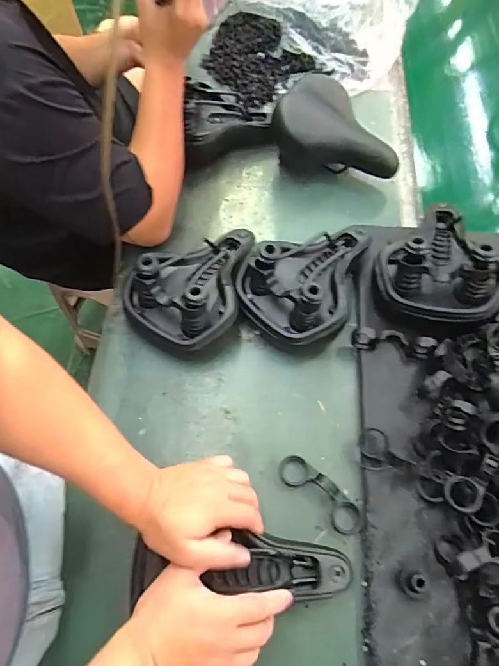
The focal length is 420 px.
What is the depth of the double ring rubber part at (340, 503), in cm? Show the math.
Endpoints: (283, 459), (360, 530)
True size ≈ 13.7 cm
Size in pixels = √((360 − 283)² + (530 − 459)²) = 105 px
Distance = focal length × true size / size in pixels = 420 × 13.7 / 105 = 54.8 cm
